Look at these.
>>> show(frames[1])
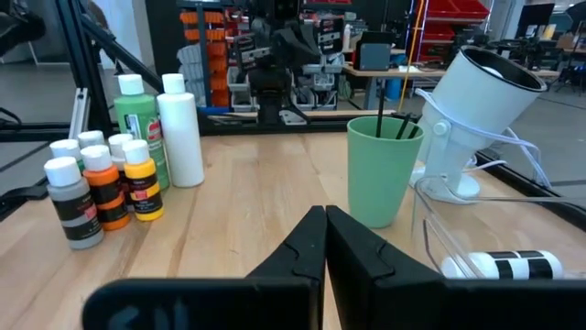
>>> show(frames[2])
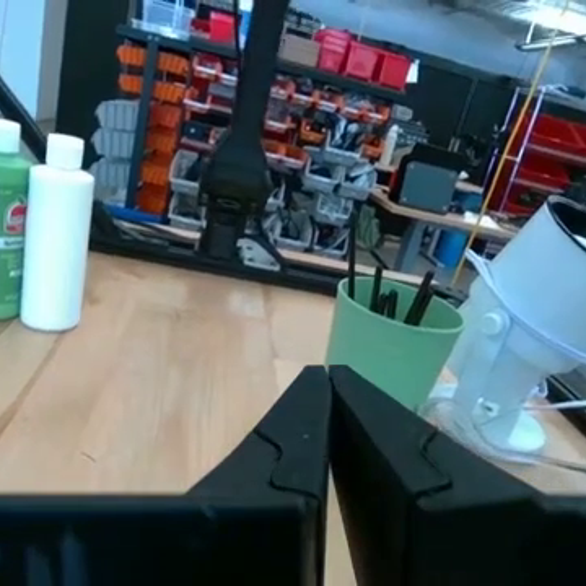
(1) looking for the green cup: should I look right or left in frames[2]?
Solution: Right.
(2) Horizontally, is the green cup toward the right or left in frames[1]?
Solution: Right.
